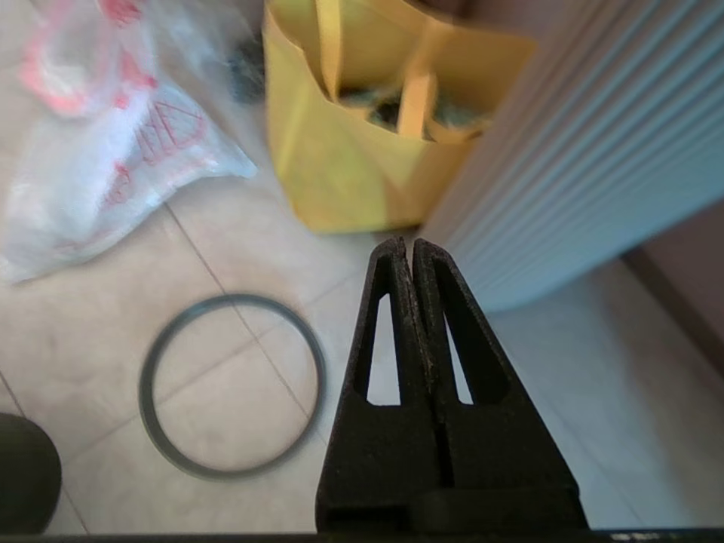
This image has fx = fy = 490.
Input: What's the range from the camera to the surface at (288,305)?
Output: Roughly 71.7 centimeters.
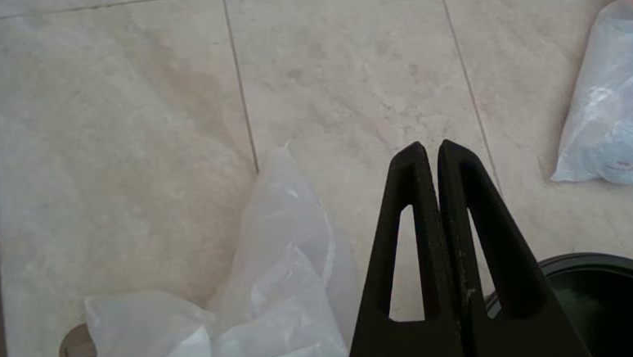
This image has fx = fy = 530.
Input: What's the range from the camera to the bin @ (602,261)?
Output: Roughly 39.8 centimeters.
